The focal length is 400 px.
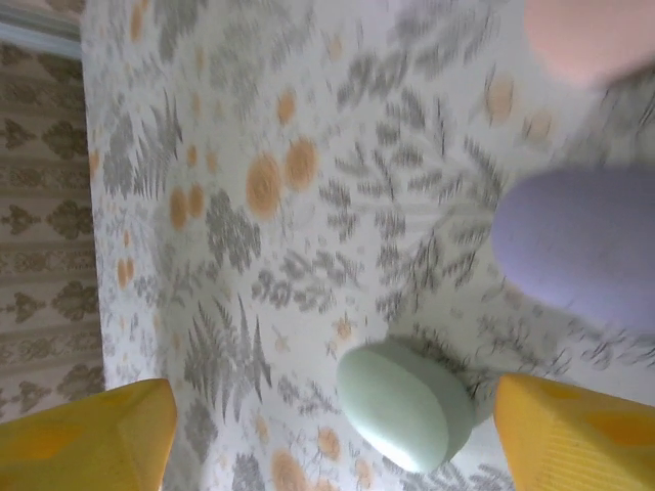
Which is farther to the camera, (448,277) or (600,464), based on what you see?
(448,277)

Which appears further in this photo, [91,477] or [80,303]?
[80,303]

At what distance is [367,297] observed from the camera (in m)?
0.20

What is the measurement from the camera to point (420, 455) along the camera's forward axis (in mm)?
150

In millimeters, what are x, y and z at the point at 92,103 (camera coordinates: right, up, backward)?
(-369, 219, -614)

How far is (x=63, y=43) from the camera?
0.70 m

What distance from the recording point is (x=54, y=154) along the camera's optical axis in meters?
0.69

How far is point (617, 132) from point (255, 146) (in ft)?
0.68

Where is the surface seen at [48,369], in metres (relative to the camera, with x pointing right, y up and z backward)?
(-0.463, -0.205, -0.648)

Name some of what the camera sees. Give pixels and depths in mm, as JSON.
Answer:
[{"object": "pink pebble", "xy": [594, 35], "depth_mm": 102}, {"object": "purple pebble", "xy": [577, 257], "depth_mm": 105}]

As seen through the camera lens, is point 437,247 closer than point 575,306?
No

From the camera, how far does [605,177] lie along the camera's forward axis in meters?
0.10

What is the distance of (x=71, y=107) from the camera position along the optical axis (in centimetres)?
71.1

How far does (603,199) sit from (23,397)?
803 mm

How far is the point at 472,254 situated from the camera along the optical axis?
0.515 ft

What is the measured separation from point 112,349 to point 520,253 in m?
0.62

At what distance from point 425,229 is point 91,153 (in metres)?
0.64

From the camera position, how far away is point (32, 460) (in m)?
0.06
